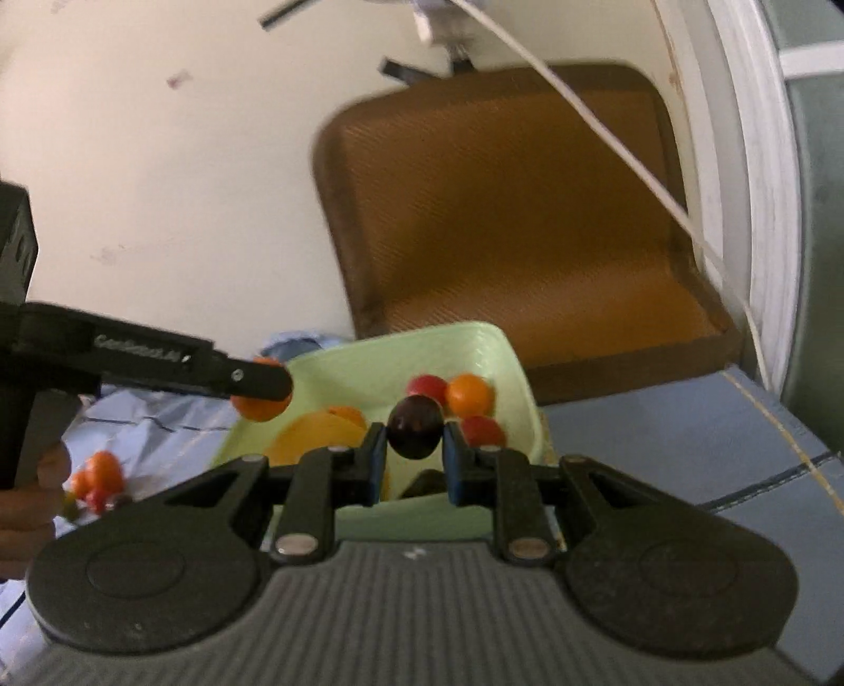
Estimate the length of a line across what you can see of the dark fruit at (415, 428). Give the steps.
True size ≈ 2.3 cm
Edges: (415, 395), (415, 459)
Size in pixels = 459 − 395 = 64 px
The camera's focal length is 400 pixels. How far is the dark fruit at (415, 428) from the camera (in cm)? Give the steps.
Distance = focal length × true size ÷ size in pixels = 400 × 2.3 ÷ 64 = 14.4 cm
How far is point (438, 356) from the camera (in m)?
0.293
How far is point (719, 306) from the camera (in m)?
0.300
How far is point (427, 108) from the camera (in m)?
0.315
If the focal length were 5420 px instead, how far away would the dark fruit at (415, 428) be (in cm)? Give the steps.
Distance = focal length × true size ÷ size in pixels = 5420 × 2.3 ÷ 64 = 194.8 cm
